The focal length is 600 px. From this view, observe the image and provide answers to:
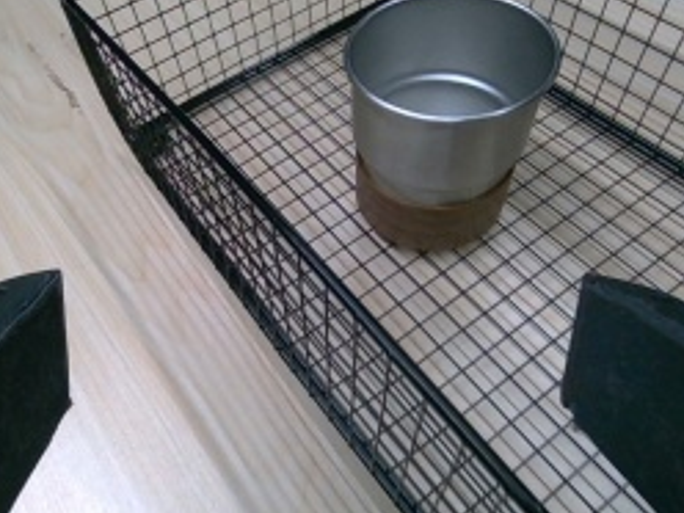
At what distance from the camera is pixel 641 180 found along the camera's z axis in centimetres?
31.2

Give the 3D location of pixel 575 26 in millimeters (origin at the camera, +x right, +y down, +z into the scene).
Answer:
(136, -137, 378)

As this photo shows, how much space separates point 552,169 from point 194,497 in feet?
0.757

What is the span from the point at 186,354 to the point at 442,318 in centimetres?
11.5

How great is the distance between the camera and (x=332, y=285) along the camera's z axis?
6.27 inches

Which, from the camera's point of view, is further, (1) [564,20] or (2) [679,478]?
(1) [564,20]

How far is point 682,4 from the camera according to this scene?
15.13 inches

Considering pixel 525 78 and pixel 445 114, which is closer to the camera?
pixel 525 78

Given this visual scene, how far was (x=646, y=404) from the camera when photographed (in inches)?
3.30

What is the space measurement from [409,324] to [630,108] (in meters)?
0.175

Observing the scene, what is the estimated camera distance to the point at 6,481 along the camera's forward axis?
0.068 meters

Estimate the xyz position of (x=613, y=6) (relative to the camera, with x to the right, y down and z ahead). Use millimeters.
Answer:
(161, -151, 386)

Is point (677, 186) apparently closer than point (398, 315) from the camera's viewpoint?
No

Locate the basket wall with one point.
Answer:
[224,199]

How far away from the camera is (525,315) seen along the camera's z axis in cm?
27.0

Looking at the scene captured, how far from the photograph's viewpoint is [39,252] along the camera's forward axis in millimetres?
298

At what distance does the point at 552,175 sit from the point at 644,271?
0.064 m

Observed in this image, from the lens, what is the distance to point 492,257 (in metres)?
0.288

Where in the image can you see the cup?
[448, 100]
